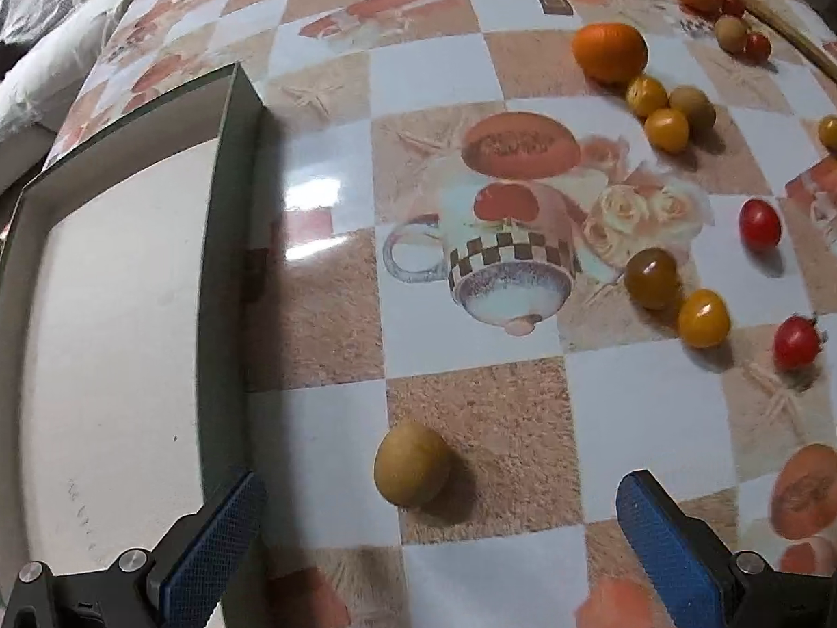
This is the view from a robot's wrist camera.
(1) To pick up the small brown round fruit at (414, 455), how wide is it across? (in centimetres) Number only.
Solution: 2.4
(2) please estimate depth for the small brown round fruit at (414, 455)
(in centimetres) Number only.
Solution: 12.7
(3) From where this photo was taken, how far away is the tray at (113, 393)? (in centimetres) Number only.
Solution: 16.2
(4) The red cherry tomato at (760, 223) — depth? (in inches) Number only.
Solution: 5.3
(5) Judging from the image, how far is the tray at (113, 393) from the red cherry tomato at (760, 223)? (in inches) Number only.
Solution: 12.1
